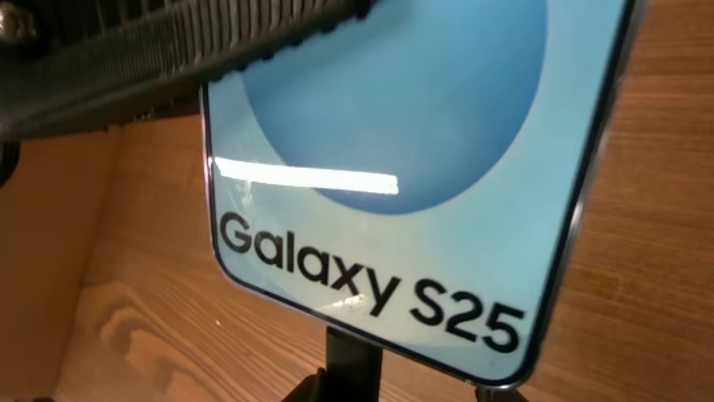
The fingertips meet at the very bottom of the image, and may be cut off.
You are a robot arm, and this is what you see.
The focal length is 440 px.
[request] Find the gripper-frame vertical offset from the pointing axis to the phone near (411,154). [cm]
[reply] 5.4 cm up.
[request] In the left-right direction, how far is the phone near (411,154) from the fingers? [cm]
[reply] 0.1 cm right.
